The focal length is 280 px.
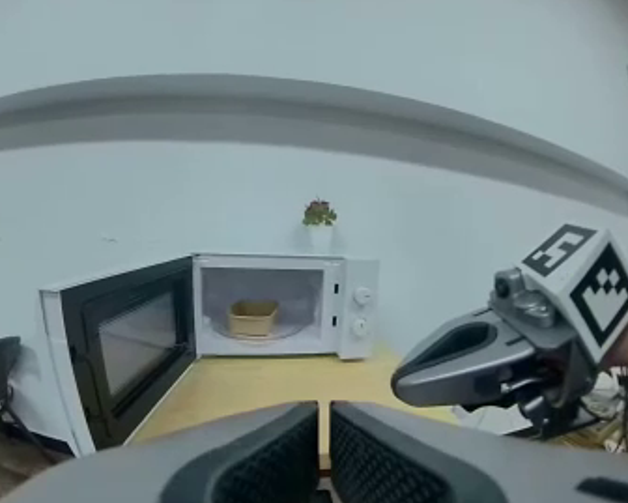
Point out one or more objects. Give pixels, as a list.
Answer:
- container [255, 316]

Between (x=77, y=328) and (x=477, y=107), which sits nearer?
(x=77, y=328)

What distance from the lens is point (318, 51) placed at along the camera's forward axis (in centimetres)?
74.5

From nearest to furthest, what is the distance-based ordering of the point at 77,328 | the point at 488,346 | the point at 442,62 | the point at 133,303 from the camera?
the point at 488,346
the point at 77,328
the point at 133,303
the point at 442,62

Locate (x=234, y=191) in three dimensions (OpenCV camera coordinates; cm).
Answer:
(-26.3, -19.9, 90.8)

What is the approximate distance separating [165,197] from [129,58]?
45.6cm

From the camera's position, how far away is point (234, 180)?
90.5 centimetres

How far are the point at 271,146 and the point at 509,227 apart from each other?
101.1 cm

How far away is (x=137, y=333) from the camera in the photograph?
398mm

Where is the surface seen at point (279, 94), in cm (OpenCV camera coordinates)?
(-11.3, -50.9, 84.3)

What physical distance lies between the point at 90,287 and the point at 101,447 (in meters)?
0.21

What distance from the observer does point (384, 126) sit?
37.49 inches

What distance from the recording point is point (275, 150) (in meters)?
0.91

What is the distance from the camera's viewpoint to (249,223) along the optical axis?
92.3 centimetres

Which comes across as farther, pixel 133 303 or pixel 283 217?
pixel 283 217

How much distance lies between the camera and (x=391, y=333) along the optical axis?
101.7cm

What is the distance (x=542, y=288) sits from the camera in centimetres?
16.3

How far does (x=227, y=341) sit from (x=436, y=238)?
31.88 inches
